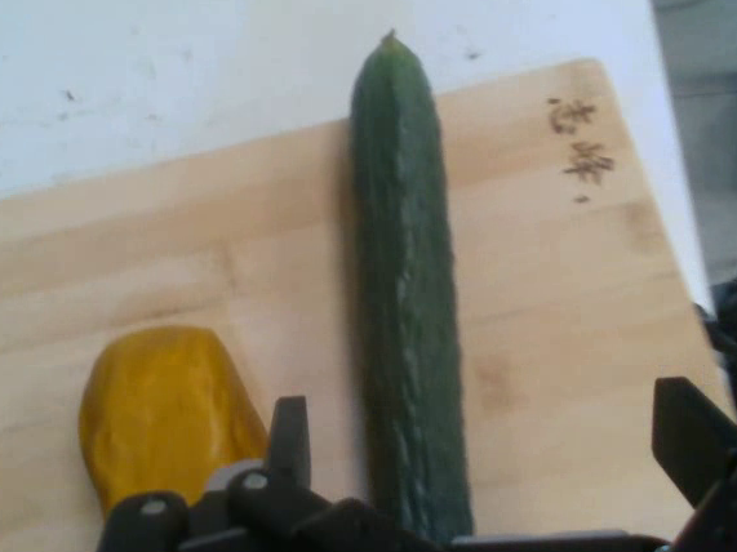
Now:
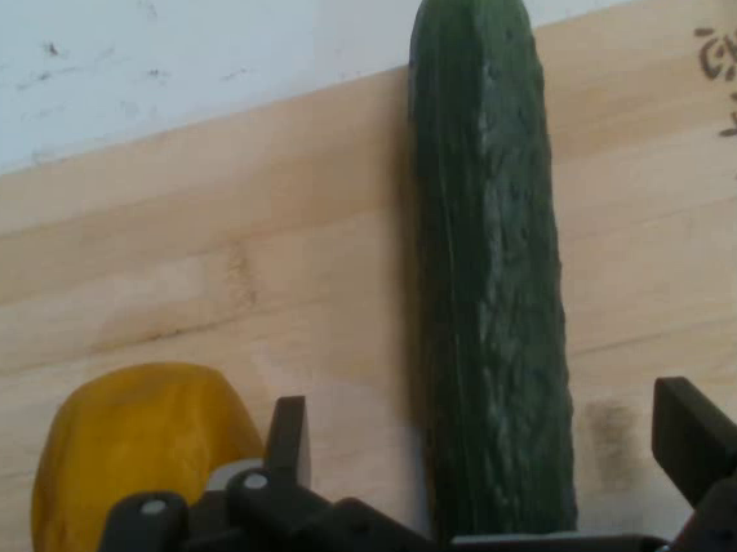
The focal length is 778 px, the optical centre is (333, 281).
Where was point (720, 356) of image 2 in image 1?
[564, 322]
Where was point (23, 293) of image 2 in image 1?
[52, 282]
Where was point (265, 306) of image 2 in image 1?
[243, 290]
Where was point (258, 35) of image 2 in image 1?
[234, 91]
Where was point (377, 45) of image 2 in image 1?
[324, 101]
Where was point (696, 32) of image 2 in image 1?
[548, 101]
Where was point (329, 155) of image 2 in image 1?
[290, 180]
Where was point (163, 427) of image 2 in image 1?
[184, 362]
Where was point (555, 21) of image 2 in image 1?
[453, 89]
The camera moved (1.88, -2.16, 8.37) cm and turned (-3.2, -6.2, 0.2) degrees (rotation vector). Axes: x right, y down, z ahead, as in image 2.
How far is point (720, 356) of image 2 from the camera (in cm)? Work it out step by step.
Same point in image 1: (564, 322)
Lens distortion: small
Without the rotation = (564, 322) rotated by (3.2, 6.2, -0.2) degrees = (659, 278)
Shift in y = 278 - 356 = -78 px
Pixels from centre = 278 - 281 = -3 px
Depth = (focal length * move down - pixels from centre * move ahead) / shift = (778 * (-2.16) - (-3) * 8.37) / (-78) = (-1680.48 - (-25.11)) / (-78) = -1655.37 / (-78) = 21.2 cm
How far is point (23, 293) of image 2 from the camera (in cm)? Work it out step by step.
Same point in image 1: (52, 282)
Lens distortion: small
Without the rotation = (52, 282) rotated by (3.2, 6.2, -0.2) degrees = (144, 240)
Shift in x = 144 - 23 = 121 px
Pixels from centre = 144 - 333 = -189 px
Depth = (focal length * move right - pixels from centre * move ahead) / shift = (778 * 1.88 - (-189) * 8.37) / 121 = (1462.64 - (-1581.93)) / 121 = 3044.57 / 121 = 25.2 cm
